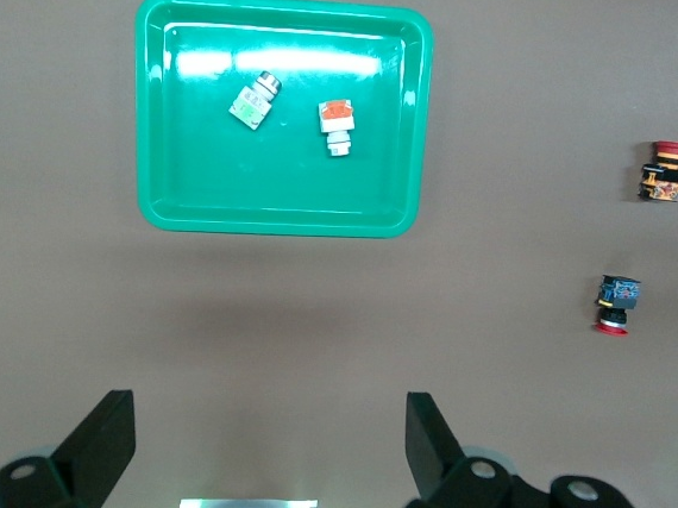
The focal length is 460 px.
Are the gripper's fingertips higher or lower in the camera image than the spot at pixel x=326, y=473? higher
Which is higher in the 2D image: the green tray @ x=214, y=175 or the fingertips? the green tray @ x=214, y=175
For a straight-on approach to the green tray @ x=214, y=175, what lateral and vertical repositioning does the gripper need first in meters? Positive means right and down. (-0.096, -0.091)
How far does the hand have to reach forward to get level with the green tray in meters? 0.407
